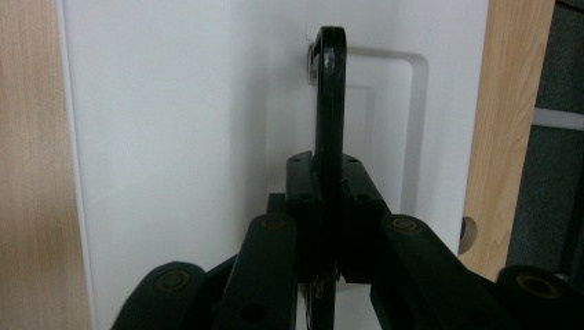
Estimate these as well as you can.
In the actual world, the black handle near (x=329, y=96) is how far from point (x=484, y=176)?
(a) 65.2 centimetres
(b) 35.4 centimetres
Answer: (b) 35.4 centimetres
From this vantage point, how far off is the black handle near (x=329, y=96)?
(a) 8.5 centimetres
(b) 4.2 centimetres
Answer: (a) 8.5 centimetres
State how much farther from the camera point (x=554, y=76) is than point (x=26, y=305).
(a) 205.4 centimetres
(b) 97.1 centimetres
Answer: (b) 97.1 centimetres
What distance is point (x=26, y=216) from the camera at?
(a) 38.5 centimetres
(b) 12.8 centimetres
(c) 22.2 centimetres
(d) 66.6 centimetres
Answer: (c) 22.2 centimetres
Check whether the distance from the camera to point (x=484, y=176) is below 45 centimetres.
(a) No
(b) Yes
Answer: (b) Yes
I need to know if point (x=515, y=220) is closer than 84 centimetres to the camera.
(a) No
(b) Yes
Answer: (a) No
How much is the distance from point (x=26, y=305) to point (x=21, y=164)?
(a) 5.3 centimetres
(b) 11.3 centimetres
Answer: (b) 11.3 centimetres
